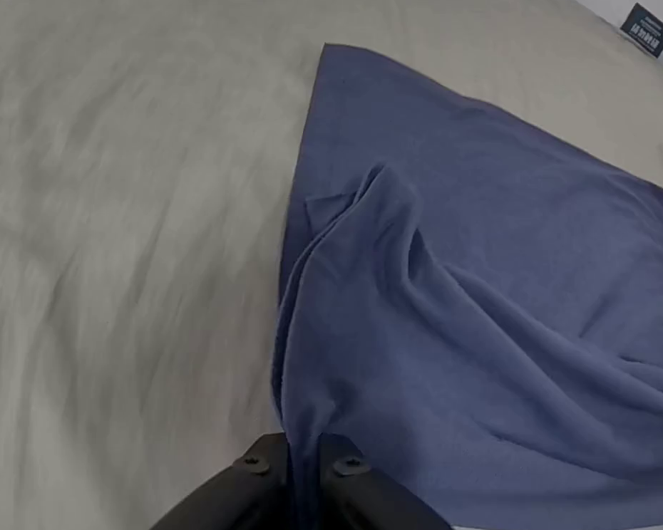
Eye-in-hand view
The spot at pixel (105, 46) is at a depth of two hundred thirty millimetres.
The depth at the spot at pixel (611, 392) is one hundred ninety-three millimetres.
The estimated depth of the spot at pixel (260, 160) from the camera is two hundred thirteen millimetres.
In this image, the depth of the spot at pixel (423, 139) is roughly two hundred sixty millimetres.
